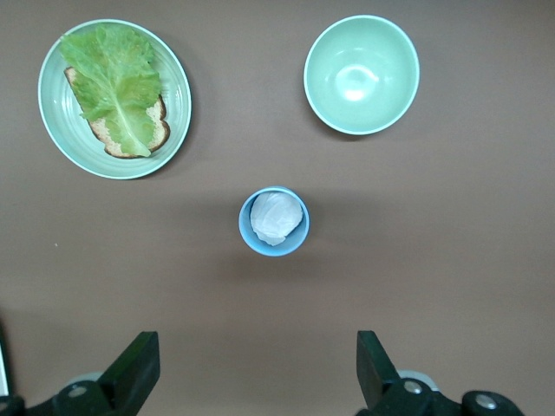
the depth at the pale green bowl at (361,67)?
About 0.427 meters
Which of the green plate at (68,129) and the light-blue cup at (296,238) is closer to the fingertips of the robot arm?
The light-blue cup
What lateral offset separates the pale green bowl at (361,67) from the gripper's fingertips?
0.113 meters right
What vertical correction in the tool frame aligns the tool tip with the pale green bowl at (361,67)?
0.223 meters up
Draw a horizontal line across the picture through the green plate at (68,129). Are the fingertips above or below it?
Below
